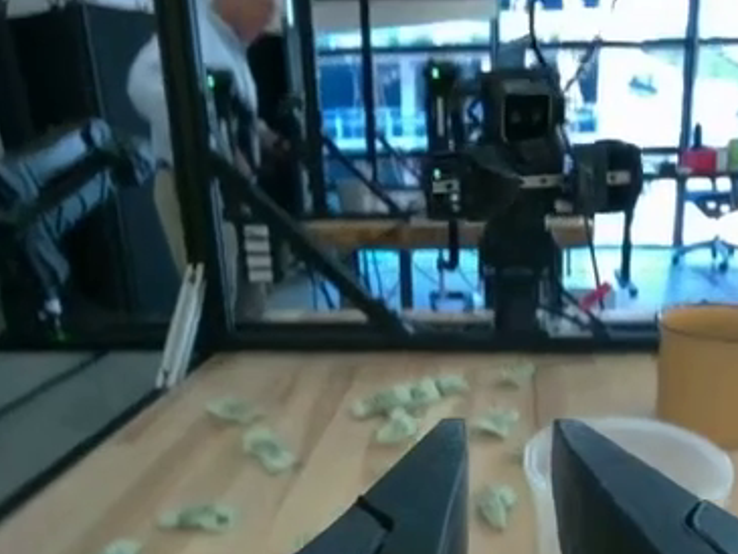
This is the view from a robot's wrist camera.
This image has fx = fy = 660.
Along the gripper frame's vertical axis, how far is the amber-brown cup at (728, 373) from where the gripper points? For the arm to point straight at the amber-brown cup at (728, 373), its up/down shift in the gripper's frame is 5.8 inches down.
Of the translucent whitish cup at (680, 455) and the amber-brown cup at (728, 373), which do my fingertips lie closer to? It's the translucent whitish cup that's closer.
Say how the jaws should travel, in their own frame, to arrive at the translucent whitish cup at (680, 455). Go 4.4 inches to the right, 5.3 inches down and 8.9 inches forward.
